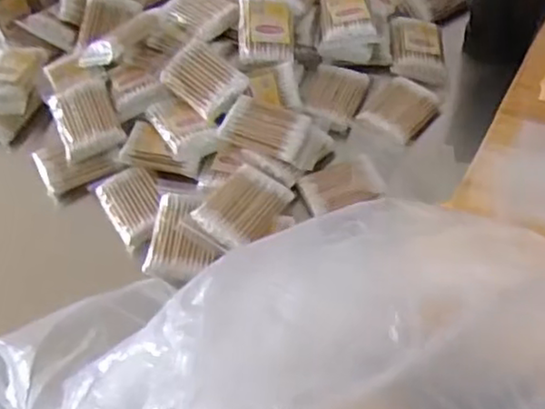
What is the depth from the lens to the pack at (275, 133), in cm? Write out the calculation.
Edges: (226, 114), (331, 151)
Physical span parallel to the image plane ≈ 10.5 cm
Apparent span = √((331 − 226)² + (151 − 114)²) = 111 px
Focal length ≈ 680 px
Distance = focal length × physical span ÷ apparent span = 680 × 10.5 ÷ 111 = 64.3 cm
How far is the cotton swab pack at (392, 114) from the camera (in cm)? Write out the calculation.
Edges: (370, 94), (428, 123)
Physical span parallel to the image plane ≈ 6.6 cm
Apparent span = √((428 − 370)² + (123 − 94)²) = 65 px
Distance = focal length × physical span ÷ apparent span = 680 × 6.6 ÷ 65 = 69.0 cm
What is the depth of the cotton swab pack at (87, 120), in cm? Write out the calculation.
Edges: (72, 86), (99, 153)
Physical span parallel to the image plane ≈ 7.1 cm
Apparent span = √((99 − 72)² + (153 − 86)²) = 72 px
Distance = focal length × physical span ÷ apparent span = 680 × 7.1 ÷ 72 = 67.1 cm
